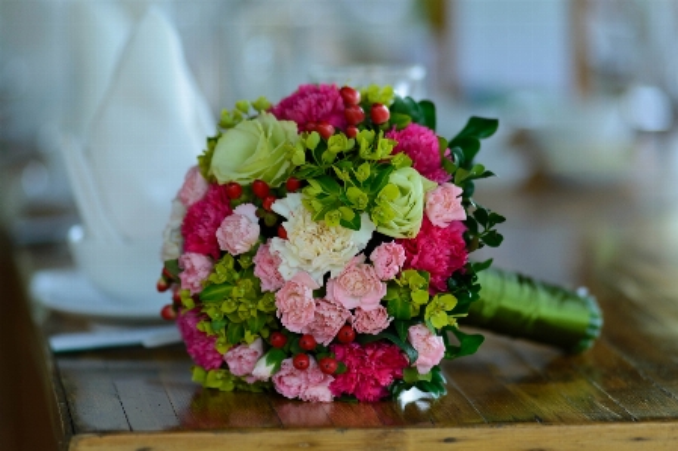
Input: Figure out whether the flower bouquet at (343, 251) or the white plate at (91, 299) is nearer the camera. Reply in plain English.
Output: Of the white plate at (91, 299) and the flower bouquet at (343, 251), nearest the camera position is the flower bouquet.
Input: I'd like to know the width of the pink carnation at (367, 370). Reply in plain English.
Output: A grasp on the pink carnation at (367, 370) requires a jaw opening of about 5.4 centimetres.
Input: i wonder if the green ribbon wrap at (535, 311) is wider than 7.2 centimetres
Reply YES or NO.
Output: NO
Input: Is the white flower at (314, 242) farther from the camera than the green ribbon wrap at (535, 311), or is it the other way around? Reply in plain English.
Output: Comparing the green ribbon wrap at (535, 311) and the white flower at (314, 242), the more distant object is the green ribbon wrap.
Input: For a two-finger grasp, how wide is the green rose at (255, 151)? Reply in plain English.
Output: For the green rose at (255, 151), the width is 6.1 centimetres.
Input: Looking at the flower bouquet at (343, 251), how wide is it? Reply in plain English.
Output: Width-wise, the flower bouquet at (343, 251) comes in at 20.8 centimetres.
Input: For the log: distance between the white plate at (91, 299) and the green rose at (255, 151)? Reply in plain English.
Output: As the crow flies, the white plate at (91, 299) to the green rose at (255, 151) is 35.3 centimetres.
